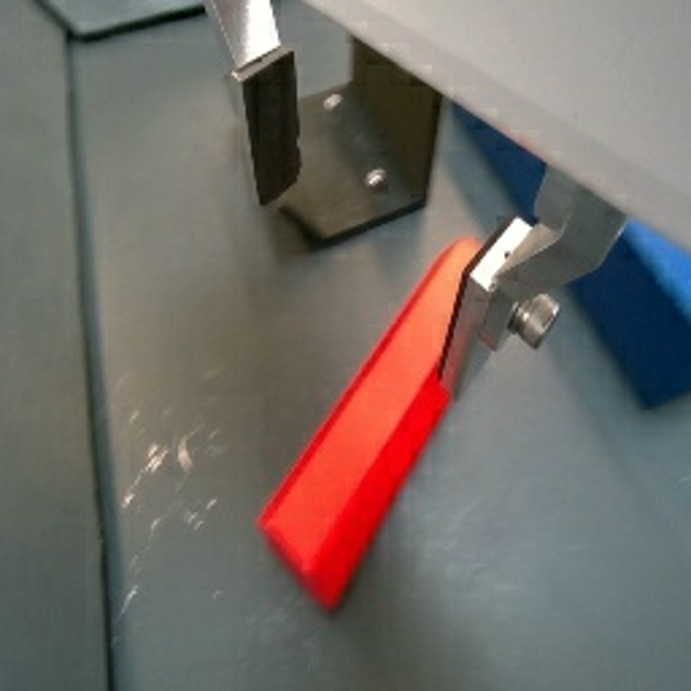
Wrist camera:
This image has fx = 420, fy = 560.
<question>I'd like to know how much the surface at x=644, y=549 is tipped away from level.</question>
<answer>0°</answer>
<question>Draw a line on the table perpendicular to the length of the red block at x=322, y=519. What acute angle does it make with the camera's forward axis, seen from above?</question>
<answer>52°</answer>
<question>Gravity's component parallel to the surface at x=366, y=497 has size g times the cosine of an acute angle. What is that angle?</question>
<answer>42°</answer>
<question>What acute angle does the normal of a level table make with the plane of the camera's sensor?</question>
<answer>55°</answer>
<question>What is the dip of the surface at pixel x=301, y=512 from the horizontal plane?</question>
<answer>2°</answer>
